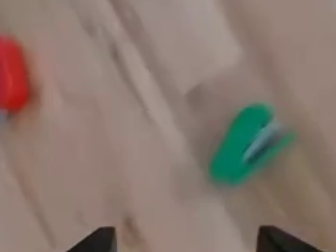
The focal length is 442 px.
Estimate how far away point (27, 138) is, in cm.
24.6
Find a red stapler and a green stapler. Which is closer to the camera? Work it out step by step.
Red stapler: pixel (2, 76), depth: about 23.2 cm
Green stapler: pixel (248, 145), depth: about 19.0 cm
Depths: 19.0 < 23.2
Closer to the camera: green stapler
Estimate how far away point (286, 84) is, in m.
0.201
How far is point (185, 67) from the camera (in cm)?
21.7
